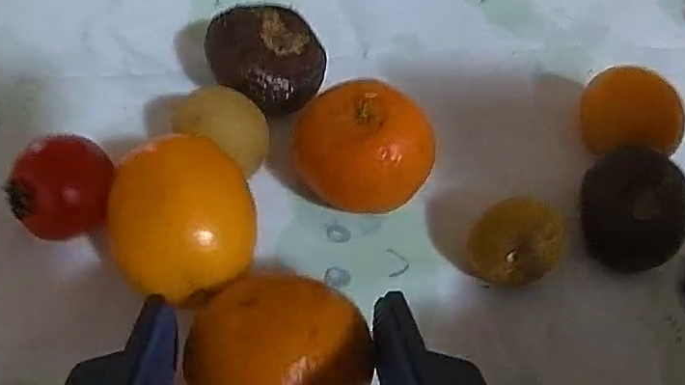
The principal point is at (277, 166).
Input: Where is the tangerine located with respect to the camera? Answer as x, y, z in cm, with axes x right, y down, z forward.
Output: 2.3, -0.3, 15.2
